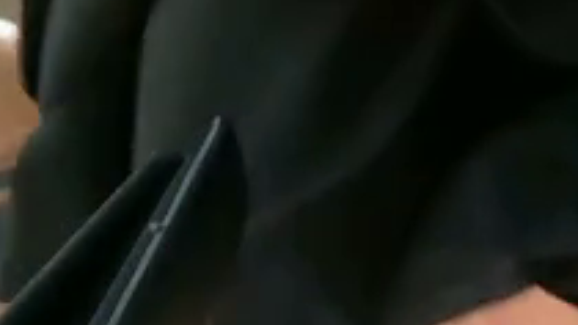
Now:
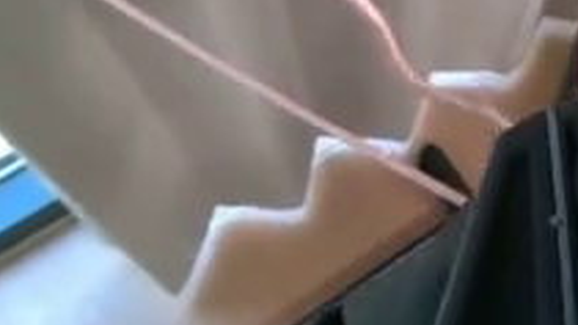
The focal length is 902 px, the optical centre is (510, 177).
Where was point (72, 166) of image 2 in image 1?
out of view
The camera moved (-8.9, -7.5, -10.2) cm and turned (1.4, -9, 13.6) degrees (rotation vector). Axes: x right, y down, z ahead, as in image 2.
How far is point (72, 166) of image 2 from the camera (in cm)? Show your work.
In image 1: out of view, so can't triangulate
Depth: about 81.9 cm
